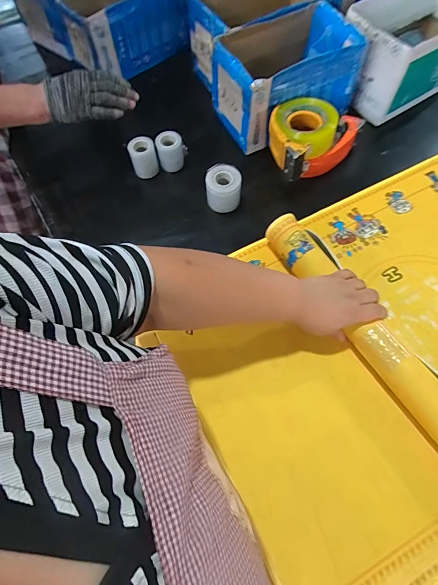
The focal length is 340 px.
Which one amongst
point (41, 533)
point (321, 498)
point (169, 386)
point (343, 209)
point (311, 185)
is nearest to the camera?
point (41, 533)

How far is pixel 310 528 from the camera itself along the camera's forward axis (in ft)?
1.445

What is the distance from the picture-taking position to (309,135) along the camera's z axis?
632 millimetres

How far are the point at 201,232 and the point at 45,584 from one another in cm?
56.9

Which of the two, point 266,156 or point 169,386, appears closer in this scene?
point 169,386

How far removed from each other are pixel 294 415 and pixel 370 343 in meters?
0.151

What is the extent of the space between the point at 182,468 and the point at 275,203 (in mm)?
559

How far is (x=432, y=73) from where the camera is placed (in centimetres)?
71.5

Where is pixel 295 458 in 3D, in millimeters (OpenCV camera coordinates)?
(108, 236, 476)

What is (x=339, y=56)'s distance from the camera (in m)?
0.649

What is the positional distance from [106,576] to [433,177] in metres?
0.776

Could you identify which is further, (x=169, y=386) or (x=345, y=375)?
(x=345, y=375)

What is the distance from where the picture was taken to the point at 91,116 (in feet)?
1.998

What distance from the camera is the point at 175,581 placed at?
20.6cm

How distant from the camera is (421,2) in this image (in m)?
0.757

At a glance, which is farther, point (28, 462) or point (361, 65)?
point (361, 65)

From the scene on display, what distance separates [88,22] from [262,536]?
3.127 ft

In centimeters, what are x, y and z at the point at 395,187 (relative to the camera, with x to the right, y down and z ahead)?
(34.4, -20.4, 65.4)

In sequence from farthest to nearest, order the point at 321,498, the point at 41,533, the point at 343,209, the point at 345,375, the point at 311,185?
the point at 311,185 → the point at 343,209 → the point at 345,375 → the point at 321,498 → the point at 41,533

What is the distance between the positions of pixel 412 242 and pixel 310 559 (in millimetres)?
518

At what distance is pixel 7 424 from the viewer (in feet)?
0.586

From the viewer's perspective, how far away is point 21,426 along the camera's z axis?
7.22 inches

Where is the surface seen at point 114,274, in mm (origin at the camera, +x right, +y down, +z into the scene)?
(-99, -17, 316)
